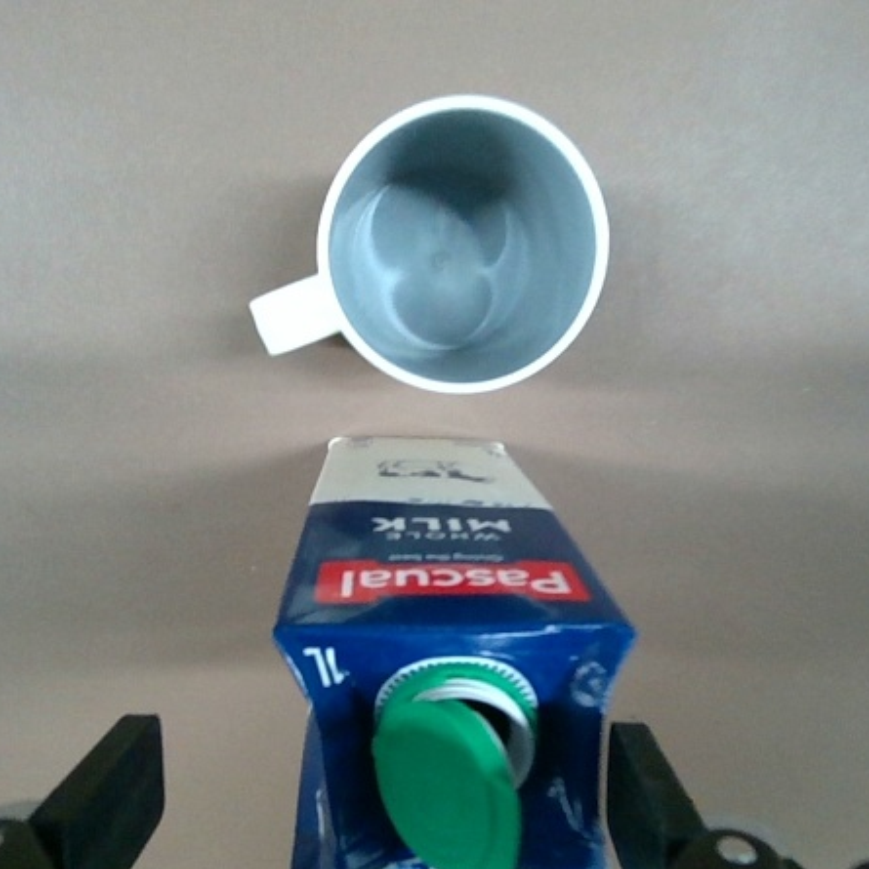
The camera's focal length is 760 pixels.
Question: So is the milk at x=457, y=664 left of the fingers, or right of them?
Answer: right

